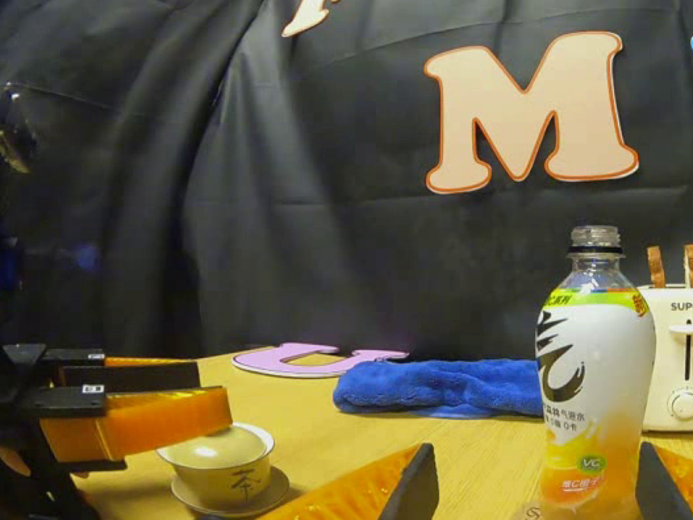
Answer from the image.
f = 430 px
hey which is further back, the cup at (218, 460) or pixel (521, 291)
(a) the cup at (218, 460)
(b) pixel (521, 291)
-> (b)
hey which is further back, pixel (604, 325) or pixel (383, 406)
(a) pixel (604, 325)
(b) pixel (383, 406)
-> (b)
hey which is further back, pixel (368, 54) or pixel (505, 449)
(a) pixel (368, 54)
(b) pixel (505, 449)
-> (a)
